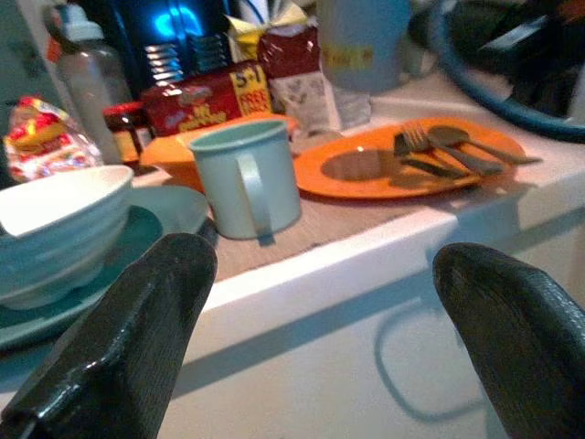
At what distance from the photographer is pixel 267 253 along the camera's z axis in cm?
27.6

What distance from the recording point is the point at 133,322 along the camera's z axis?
6.0cm

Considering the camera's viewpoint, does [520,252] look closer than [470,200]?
No

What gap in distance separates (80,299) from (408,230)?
0.754ft

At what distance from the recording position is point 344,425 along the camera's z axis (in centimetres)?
35.3

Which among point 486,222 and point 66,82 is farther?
point 66,82

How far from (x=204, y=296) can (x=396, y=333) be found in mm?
268

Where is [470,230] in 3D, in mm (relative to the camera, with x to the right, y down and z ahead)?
(133, 7, 285)

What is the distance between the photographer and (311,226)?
0.992ft

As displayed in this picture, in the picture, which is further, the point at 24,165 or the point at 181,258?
the point at 24,165

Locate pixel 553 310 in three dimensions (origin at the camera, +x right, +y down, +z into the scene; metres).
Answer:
(0.042, 0.015, 0.061)

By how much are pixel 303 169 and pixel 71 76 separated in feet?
1.37

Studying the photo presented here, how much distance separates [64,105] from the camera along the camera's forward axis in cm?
58.2

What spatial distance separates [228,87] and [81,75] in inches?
9.05

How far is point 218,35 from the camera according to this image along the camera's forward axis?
0.68 meters

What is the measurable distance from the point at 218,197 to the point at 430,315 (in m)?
0.21

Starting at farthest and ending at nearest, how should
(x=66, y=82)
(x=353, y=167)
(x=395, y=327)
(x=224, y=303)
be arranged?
1. (x=66, y=82)
2. (x=353, y=167)
3. (x=395, y=327)
4. (x=224, y=303)

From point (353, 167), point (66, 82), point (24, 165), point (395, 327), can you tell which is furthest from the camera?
point (66, 82)

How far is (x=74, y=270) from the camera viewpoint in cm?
23.8

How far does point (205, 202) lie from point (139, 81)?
466 mm

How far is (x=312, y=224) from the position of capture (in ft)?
1.00

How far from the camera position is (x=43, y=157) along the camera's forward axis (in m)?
0.49

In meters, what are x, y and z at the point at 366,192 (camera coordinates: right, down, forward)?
(0.060, -0.024, 0.315)
